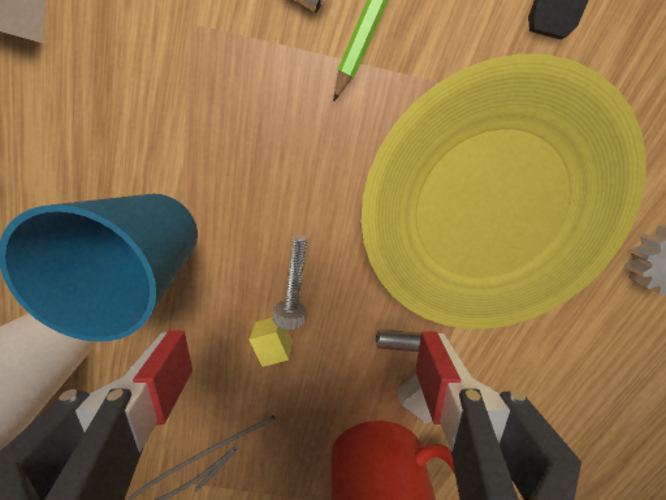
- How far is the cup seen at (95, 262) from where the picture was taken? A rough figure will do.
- 19 cm
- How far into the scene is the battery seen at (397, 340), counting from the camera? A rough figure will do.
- 24 cm
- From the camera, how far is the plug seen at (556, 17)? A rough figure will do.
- 17 cm
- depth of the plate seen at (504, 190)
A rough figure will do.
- 20 cm
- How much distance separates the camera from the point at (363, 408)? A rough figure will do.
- 28 cm
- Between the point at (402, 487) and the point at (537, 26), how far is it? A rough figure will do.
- 30 cm
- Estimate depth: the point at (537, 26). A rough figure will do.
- 17 cm
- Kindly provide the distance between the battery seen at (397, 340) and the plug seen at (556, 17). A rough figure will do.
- 21 cm
